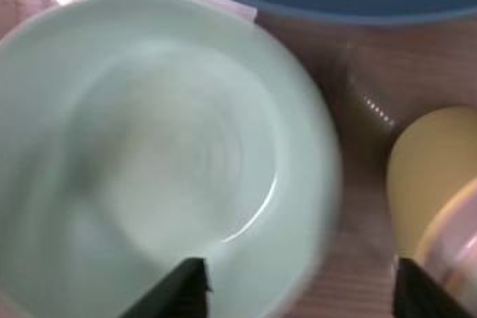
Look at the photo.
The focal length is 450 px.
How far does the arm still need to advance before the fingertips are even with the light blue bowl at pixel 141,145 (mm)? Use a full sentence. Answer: In the pointing direction, the distance still to close between the jaws and the light blue bowl at pixel 141,145 is 95mm.
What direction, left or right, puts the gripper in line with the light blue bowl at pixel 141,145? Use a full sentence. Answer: In this image, the light blue bowl at pixel 141,145 sits on the gripper's left.
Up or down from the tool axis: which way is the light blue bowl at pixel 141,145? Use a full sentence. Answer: For pointing at the light blue bowl at pixel 141,145, the required vertical shift in the tool frame is down.
